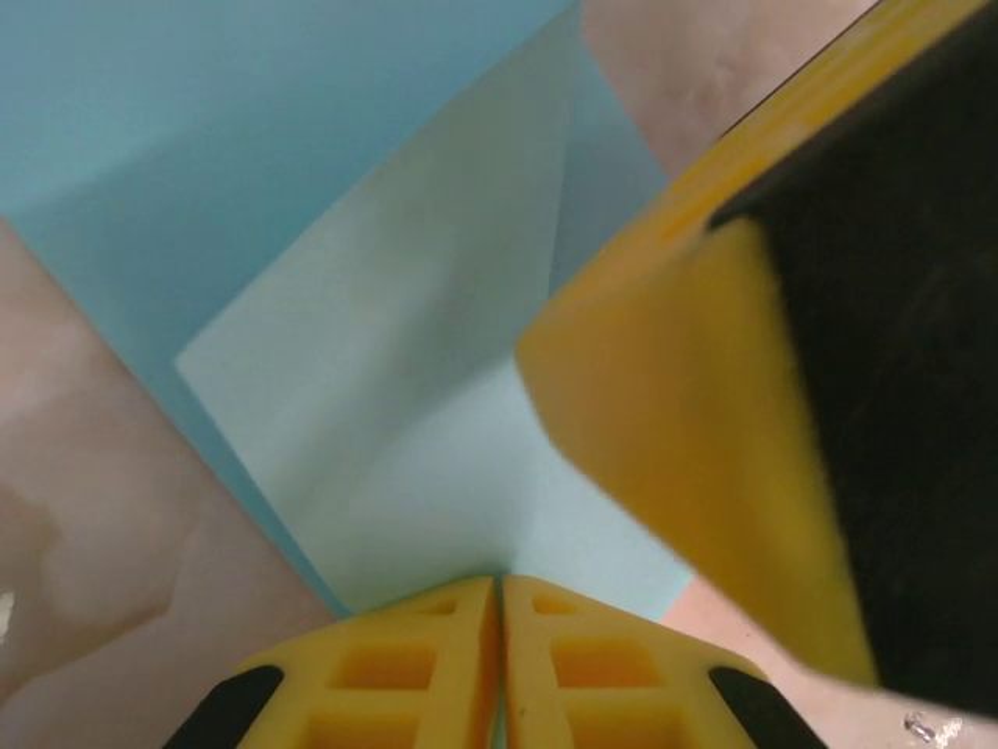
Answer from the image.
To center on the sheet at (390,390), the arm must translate left.
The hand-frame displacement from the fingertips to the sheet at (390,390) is 0.6 inches left, 1.2 inches up and 0.5 inches forward.
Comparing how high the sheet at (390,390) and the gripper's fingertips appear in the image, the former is higher.
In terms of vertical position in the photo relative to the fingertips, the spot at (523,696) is further down.
